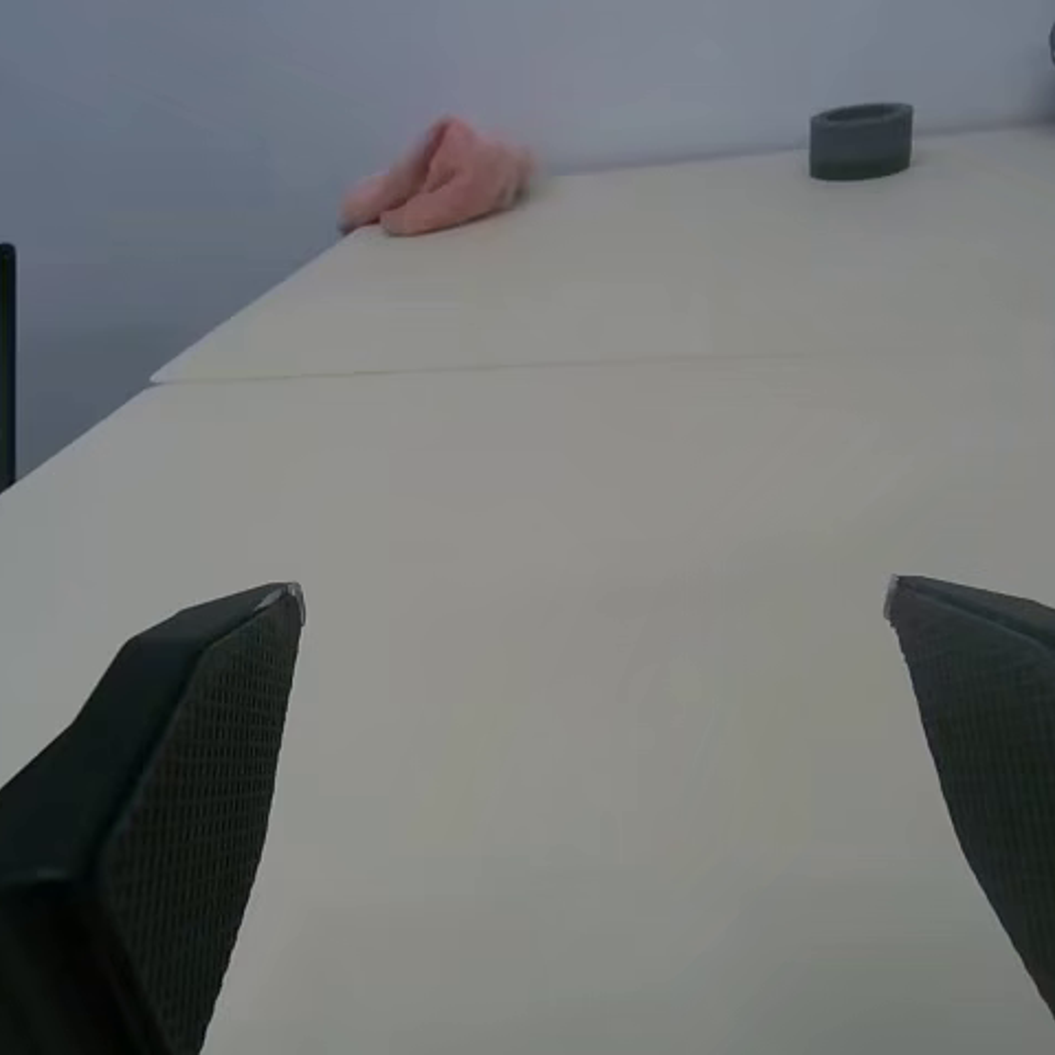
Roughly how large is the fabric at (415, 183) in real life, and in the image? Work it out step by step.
Actual span ≈ 15.4 cm
Opposite edges: (342, 208), (521, 148)
Span in pixels = √((521 − 342)² + (208 − 148)²) = 189 px
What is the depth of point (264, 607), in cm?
9.0
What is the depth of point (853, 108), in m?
0.593
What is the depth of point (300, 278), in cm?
61.8
